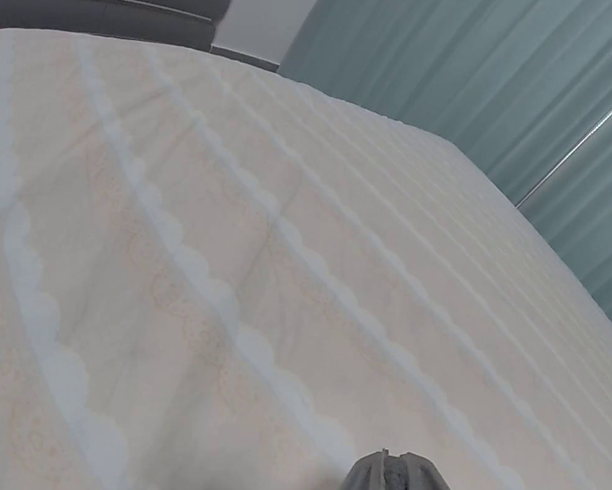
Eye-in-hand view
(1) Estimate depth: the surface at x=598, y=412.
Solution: 24.9 centimeters.
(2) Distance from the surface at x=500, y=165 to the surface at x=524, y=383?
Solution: 123.1 centimeters.
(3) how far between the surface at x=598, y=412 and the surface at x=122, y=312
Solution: 48.2 centimeters.
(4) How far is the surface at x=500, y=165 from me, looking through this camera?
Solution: 118.0 centimeters.
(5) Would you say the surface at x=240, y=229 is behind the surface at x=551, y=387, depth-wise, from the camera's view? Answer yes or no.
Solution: No.
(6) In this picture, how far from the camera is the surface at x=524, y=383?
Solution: 22.3 centimeters.
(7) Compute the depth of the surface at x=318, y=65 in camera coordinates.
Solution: 178.6 centimeters.
